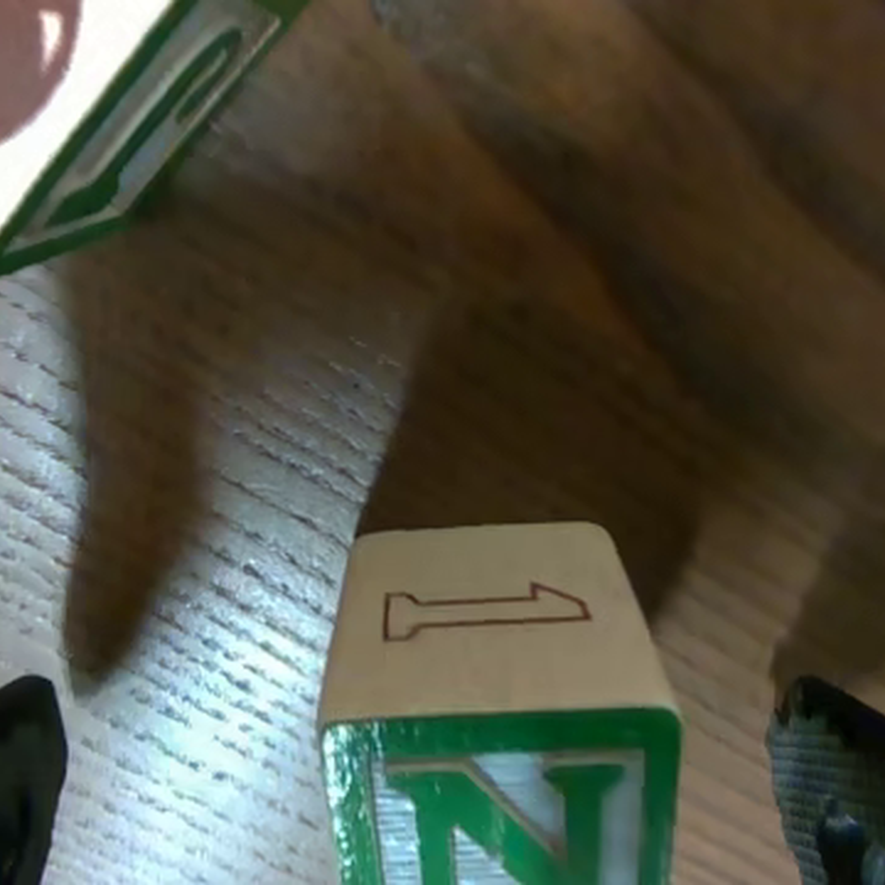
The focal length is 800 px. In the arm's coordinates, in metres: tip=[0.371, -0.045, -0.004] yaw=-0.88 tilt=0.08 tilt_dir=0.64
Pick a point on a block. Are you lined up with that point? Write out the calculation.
Block: at (500, 733)
Spot straight below the gripper: (404, 694)
Error right in the picture ≈ 0.008 m
Error up in the picture ≈ 0.021 m, after correcting for the viewing angle (in raw pixels, the point is below the landing spot)
Picture right, in the arm's axes = (cos(yaw), sin(yaw)) = (cos(-0.88), sin(-0.88)) = (0.637, -0.771)
Picture up, in the arm's axes = (-sin(yaw), cos(yaw)) = (0.771, 0.637)
Move = error right * picture right + error up * picture up = 0.008 * (0.637, -0.771) + 0.021 * (0.771, 0.637) = (0.021, 0.007) m
New position = tip + move = (0.371, -0.045) + (0.021, 0.007) = (0.392, -0.038) m
Length of the move = sqrt(0.021^2 + 0.007^2) = 0.022 m
Lined up (within 0.02 m)? 0.022 >= 0.02, so no
